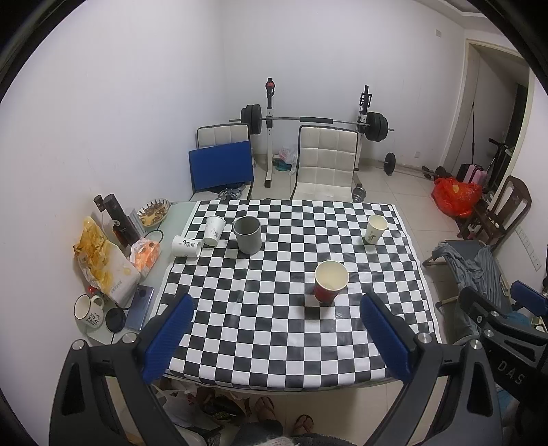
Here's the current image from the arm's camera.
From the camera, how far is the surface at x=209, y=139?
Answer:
about 1455 mm
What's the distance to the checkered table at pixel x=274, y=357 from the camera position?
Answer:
about 484 mm
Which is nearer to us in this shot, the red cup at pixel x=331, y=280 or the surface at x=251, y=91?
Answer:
the red cup at pixel x=331, y=280
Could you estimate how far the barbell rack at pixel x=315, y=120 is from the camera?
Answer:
about 1934 mm
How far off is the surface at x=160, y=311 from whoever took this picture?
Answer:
about 565 mm
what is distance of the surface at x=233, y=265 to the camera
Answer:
about 691 mm
